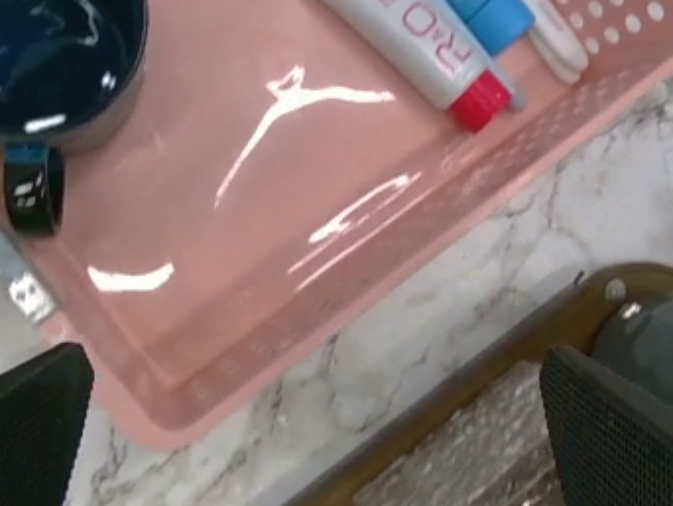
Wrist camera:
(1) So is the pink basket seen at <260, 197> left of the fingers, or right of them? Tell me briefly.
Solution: That's left.
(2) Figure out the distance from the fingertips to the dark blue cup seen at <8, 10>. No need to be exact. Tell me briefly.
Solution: 25 centimeters from the fingertips.
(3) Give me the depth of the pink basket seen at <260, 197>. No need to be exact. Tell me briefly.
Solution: The pink basket seen at <260, 197> sits about 36 centimeters away.
